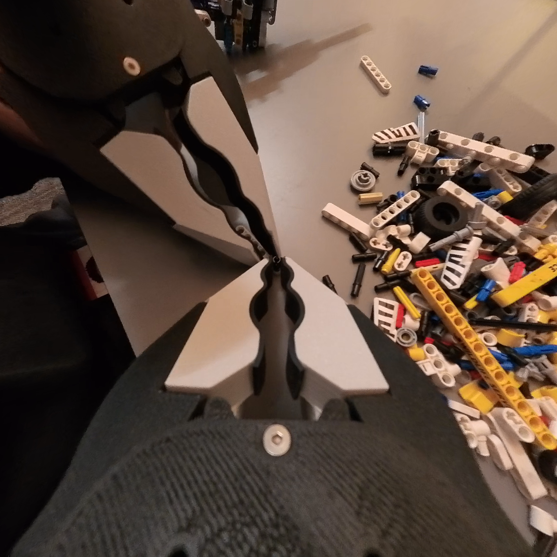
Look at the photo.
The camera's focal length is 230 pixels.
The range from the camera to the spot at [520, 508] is 118 millimeters.
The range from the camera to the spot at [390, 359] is 72 millimeters.
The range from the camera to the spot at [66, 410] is 150 millimeters.
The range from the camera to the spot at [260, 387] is 77 millimeters.
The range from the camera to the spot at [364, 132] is 198 millimeters.
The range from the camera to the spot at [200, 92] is 112 millimeters.
